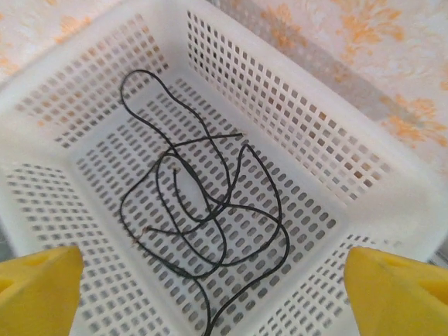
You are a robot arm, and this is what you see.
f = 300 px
How far ahead along the tool axis is the white basket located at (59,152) from the TCP? Roughly is fine. approx. 25 cm
Is the white basket on the gripper's right or left side? left
